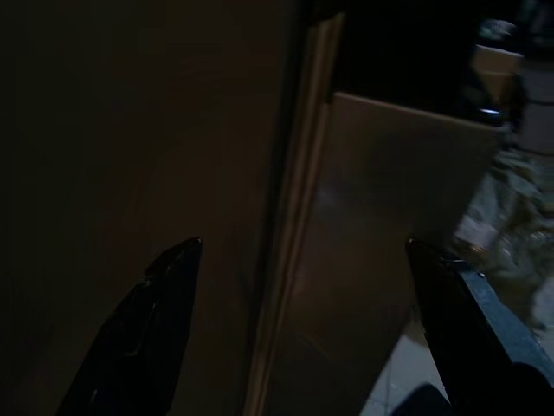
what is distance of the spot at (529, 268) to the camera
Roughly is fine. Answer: 36 inches
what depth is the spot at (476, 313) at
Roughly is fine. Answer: 3 inches
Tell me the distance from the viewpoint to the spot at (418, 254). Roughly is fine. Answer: 4 inches
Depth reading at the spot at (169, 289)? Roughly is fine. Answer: 3 inches
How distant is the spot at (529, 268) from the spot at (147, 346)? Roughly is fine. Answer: 44 inches
